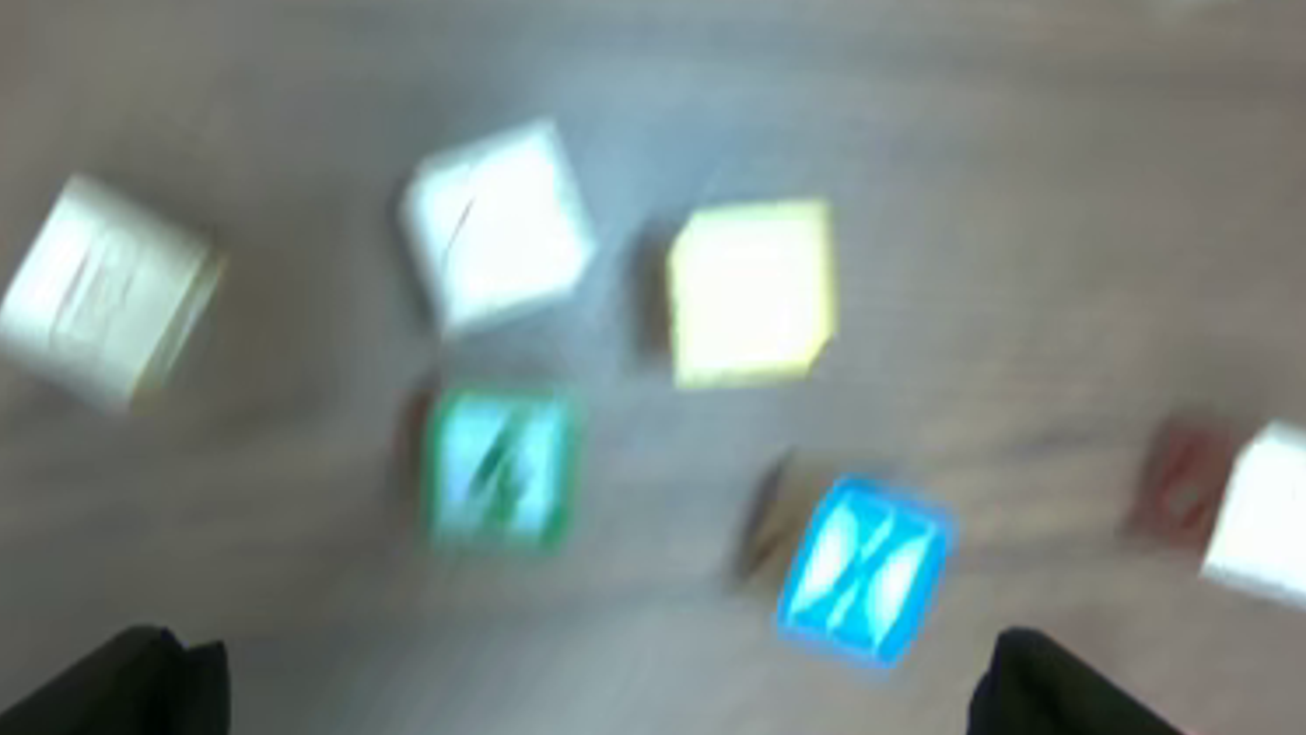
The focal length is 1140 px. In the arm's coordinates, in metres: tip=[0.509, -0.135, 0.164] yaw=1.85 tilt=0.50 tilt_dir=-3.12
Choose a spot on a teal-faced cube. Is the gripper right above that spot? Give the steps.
Teal-faced cube: at (502, 432)
Where the gripper would land: (457, 473)
Gap right in the image ≈ 0.010 m
Gap up in the image ≈ 0.009 m
Image right, in the arm's axes = (cos(yaw), sin(yaw)) = (cos(1.85), sin(1.85)) = (-0.276, 0.961)
Image up, in the arm's axes = (-sin(yaw), cos(yaw)) = (-0.961, -0.276)
Move = gap right · image right + gap up · image up = 0.010 · (-0.276, 0.961) + 0.009 · (-0.961, -0.276) = (-0.011, 0.007) m
Goal = tip + move = (0.509, -0.135) + (-0.011, 0.007) = (0.498, -0.128) m
Distance to move = √((-0.011)² + 0.007²) = 0.013 m
Lined up (within 0.02 m)? 0.013 < 0.02, so yes
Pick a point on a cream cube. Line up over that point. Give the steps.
Cream cube: at (113, 285)
Where the gripper would land: (457, 473)
Gap right in the image ≈ -0.068 m
Gap up in the image ≈ 0.037 m
Image right, in the arm's axes = (cos(yaw), sin(yaw)) = (cos(1.85), sin(1.85)) = (-0.276, 0.961)
Image up, in the arm's axes = (-sin(yaw), cos(yaw)) = (-0.961, -0.276)
Move = gap right · image right + gap up · image up = -0.068 · (-0.276, 0.961) + 0.037 · (-0.961, -0.276) = (-0.017, -0.076) m
Goal = tip + move = (0.509, -0.135) + (-0.017, -0.076) = (0.492, -0.211) m
Distance to move = √((-0.017)² + (-0.076)²) = 0.078 m
Already lined up (within 0.02 m)? 0.078 ≥ 0.02, so no
